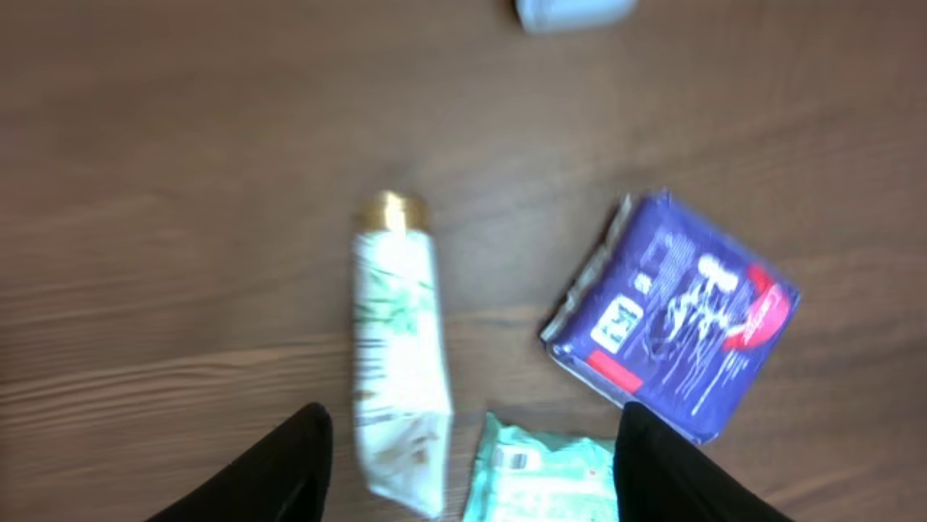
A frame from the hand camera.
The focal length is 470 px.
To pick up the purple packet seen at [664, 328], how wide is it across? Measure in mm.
131 mm

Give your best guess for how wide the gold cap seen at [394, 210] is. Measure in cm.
2.6 cm

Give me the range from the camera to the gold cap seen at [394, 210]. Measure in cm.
31.1 cm

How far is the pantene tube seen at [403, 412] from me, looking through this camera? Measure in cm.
30.2 cm

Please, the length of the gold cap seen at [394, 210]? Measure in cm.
4.4 cm

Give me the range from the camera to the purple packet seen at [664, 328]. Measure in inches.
11.8 in

